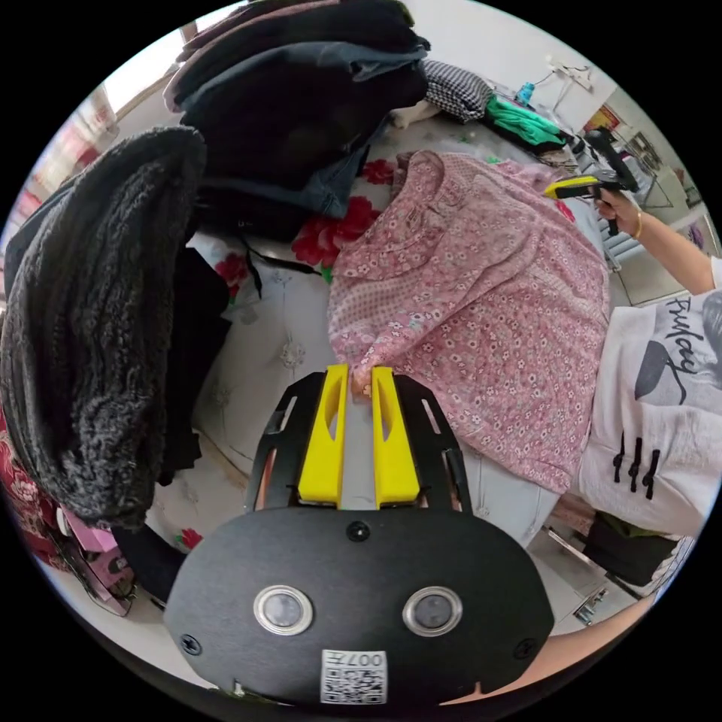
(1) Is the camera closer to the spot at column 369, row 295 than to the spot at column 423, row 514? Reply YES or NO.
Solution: NO
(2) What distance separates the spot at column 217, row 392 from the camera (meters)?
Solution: 0.294
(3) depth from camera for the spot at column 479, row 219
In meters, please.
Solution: 0.300
